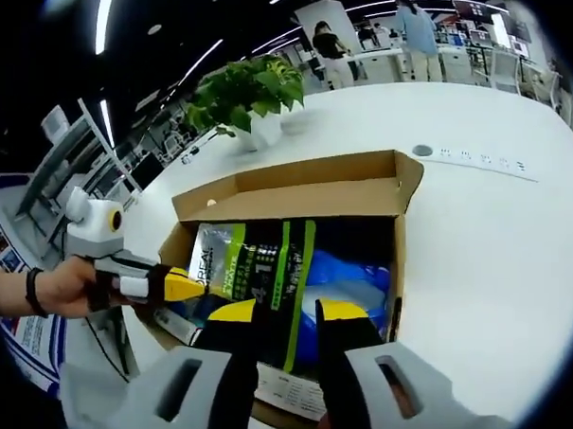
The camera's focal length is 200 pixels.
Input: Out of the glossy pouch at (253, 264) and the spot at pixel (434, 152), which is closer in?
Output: the glossy pouch at (253, 264)
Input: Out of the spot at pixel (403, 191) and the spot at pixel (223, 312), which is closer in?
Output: the spot at pixel (223, 312)
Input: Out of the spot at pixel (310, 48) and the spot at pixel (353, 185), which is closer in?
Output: the spot at pixel (353, 185)
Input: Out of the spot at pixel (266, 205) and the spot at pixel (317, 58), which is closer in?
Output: the spot at pixel (266, 205)
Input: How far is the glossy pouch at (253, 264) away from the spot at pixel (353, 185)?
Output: approximately 166 mm
